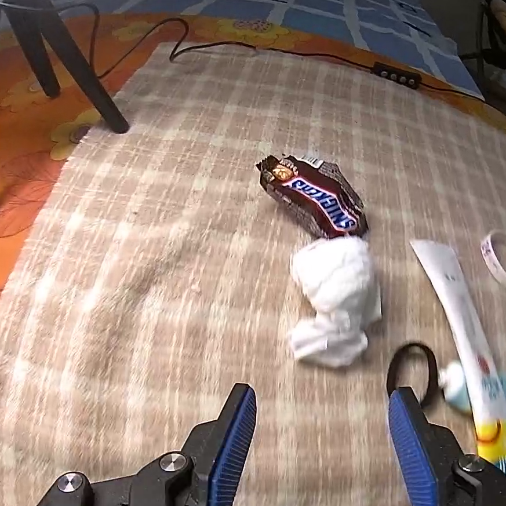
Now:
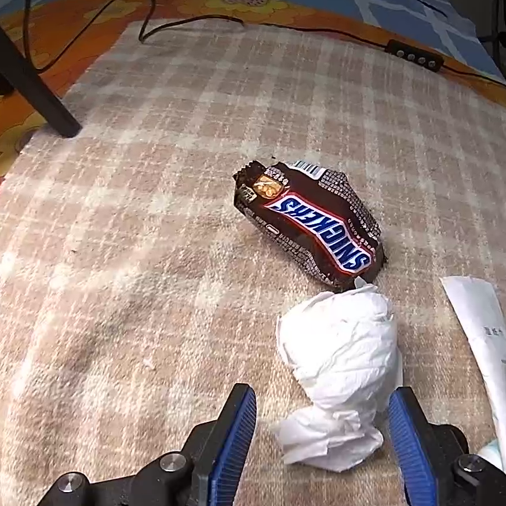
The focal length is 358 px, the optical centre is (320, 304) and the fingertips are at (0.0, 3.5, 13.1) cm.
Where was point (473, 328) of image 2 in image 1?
[436, 275]
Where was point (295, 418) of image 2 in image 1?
[303, 324]
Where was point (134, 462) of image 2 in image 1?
[180, 358]
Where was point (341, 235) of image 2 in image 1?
[334, 205]
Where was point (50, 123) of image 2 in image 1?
[106, 121]
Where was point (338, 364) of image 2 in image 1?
[334, 277]
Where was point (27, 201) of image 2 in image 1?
[90, 178]
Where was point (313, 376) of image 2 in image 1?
[316, 288]
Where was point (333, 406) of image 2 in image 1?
[331, 308]
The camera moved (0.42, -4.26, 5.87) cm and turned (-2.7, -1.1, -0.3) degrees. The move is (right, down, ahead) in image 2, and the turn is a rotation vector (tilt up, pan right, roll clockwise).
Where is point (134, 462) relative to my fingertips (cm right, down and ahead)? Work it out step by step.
In image 1: (180, 358)
Lens distortion: too large to triangulate
Depth by eye ~ 11.6 cm
Right of the camera ~ -7.3 cm
Down from the camera ~ 6.2 cm
Offset = (right, down, depth) - fingertips = (-7.3, 6.2, 11.6) - (0.0, 3.5, 13.1) = (-7.3, 2.7, -1.5) cm
Between the fingers? no
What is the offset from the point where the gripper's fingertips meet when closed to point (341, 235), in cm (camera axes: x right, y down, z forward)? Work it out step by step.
In image 1: (334, 205)
Lens distortion: too large to triangulate
Depth by eye ~ 15.9 cm
Right of the camera = (x - centre x) * depth / focal length = (341 - 320) * 15.9 / 358 = 0.9 cm
Down from the camera = (y - centre y) * depth / focal length = (235 - 304) * 15.9 / 358 = -3.1 cm
Offset = (right, down, depth) - fingertips = (0.9, -3.1, 15.9) - (0.0, 3.5, 13.1) = (0.9, -6.6, 2.8) cm
Between the fingers? no
